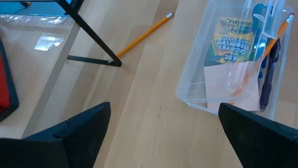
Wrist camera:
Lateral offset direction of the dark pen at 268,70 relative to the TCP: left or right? The answer is right.
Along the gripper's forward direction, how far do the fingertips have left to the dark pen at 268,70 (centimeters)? Still 14.4 centimeters.
